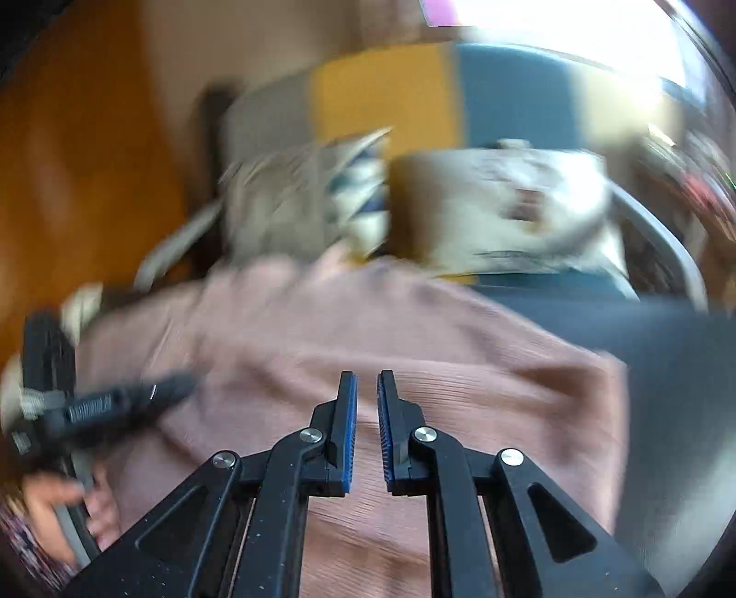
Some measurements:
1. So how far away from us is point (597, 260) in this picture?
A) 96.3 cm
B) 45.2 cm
B
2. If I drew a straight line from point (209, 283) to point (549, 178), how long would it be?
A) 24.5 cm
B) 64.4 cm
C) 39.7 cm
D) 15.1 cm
B
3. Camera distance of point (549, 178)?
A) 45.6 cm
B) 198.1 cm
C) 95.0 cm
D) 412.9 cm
A
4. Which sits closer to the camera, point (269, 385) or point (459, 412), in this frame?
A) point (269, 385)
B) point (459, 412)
B
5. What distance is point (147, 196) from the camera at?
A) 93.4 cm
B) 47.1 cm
A
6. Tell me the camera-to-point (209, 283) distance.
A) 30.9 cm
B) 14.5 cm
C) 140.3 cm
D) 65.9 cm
A
